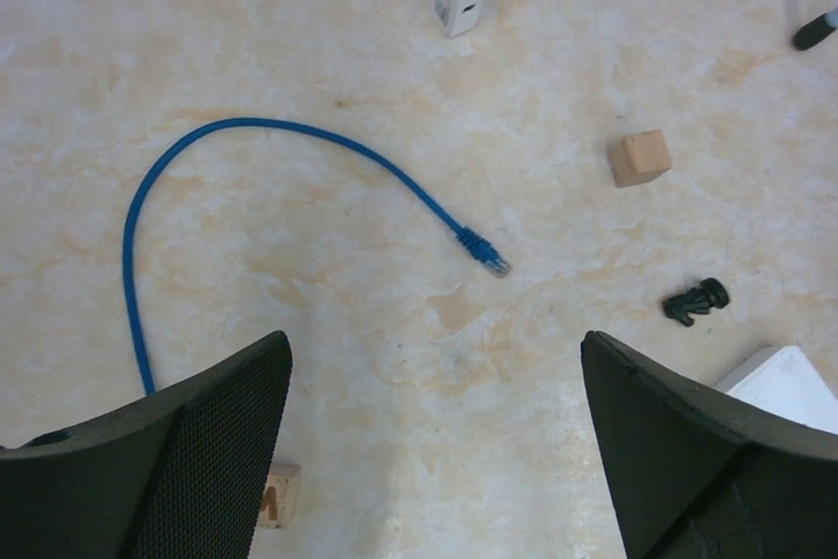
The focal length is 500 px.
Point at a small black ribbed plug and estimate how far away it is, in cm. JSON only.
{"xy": [707, 296], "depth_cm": 35.7}
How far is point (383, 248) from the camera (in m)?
0.351
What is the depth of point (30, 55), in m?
0.345
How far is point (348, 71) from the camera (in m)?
0.372
